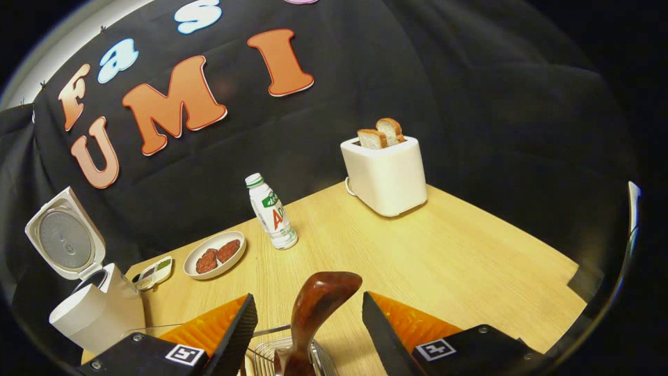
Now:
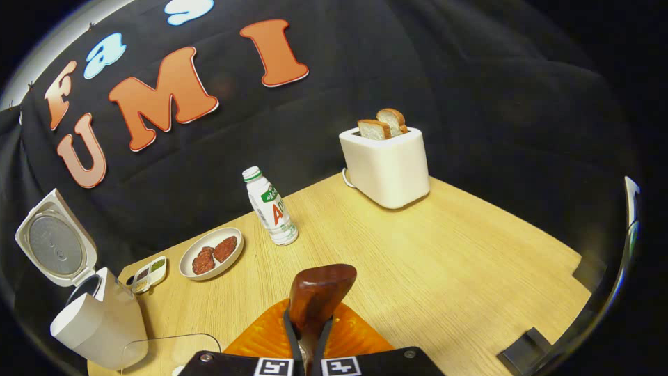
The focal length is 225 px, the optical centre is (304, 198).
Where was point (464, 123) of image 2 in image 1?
[467, 131]
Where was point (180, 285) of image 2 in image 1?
[183, 284]
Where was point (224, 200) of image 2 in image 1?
[230, 205]
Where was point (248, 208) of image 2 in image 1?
[251, 213]
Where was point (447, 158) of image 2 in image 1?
[449, 165]
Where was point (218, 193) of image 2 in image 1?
[225, 198]
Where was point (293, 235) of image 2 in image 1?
[293, 239]
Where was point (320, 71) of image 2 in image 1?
[324, 81]
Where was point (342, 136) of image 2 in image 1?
[343, 145]
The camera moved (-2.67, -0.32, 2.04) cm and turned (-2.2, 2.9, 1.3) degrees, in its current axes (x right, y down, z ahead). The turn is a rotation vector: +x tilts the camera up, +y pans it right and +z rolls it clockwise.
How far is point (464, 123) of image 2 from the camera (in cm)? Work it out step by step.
Same point in image 1: (467, 131)
Lens distortion: too large to triangulate
Depth ≈ 60.6 cm
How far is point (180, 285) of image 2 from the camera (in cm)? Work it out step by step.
Same point in image 1: (183, 284)
Lens distortion: too large to triangulate
Depth ≈ 47.5 cm
